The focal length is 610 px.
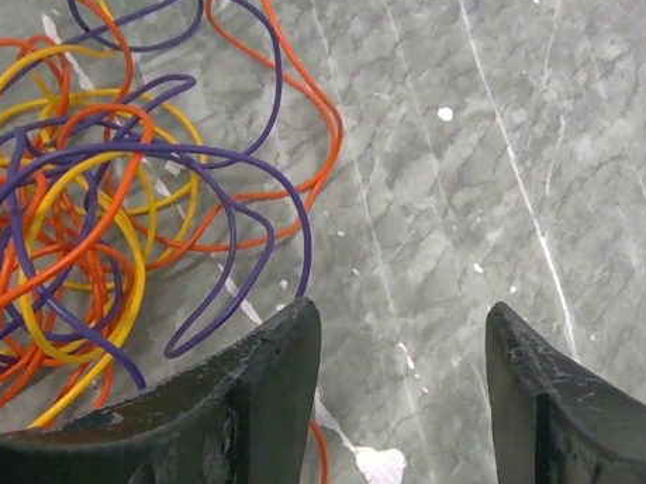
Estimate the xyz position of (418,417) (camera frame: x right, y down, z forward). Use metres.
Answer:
(0.034, 0.062, 0.212)

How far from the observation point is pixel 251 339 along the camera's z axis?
0.120m

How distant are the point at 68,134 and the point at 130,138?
0.018 m

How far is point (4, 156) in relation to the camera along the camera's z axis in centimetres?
19.3

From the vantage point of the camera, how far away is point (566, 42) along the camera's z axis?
29.6 cm

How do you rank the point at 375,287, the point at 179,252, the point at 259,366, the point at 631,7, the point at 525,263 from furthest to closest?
1. the point at 631,7
2. the point at 525,263
3. the point at 375,287
4. the point at 179,252
5. the point at 259,366

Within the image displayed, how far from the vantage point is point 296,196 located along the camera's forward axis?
0.204 m

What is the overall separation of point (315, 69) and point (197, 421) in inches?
7.31

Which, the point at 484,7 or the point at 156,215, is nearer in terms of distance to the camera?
the point at 156,215

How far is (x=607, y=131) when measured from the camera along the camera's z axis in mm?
286

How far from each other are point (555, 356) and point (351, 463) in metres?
0.116

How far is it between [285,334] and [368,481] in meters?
0.104

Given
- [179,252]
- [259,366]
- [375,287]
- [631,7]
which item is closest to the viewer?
[259,366]

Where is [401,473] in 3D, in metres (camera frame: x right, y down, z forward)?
(0.027, 0.079, 0.205)

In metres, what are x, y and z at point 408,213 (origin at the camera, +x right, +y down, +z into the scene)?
(0.034, -0.011, 0.236)

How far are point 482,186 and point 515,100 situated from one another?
0.052m

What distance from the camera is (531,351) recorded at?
0.105m

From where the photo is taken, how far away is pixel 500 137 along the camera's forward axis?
0.861 feet

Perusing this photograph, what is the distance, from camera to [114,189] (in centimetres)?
20.3

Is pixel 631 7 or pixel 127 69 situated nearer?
pixel 127 69

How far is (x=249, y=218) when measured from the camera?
0.710ft

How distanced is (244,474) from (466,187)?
18.1 centimetres

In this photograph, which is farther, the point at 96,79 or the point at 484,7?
the point at 484,7
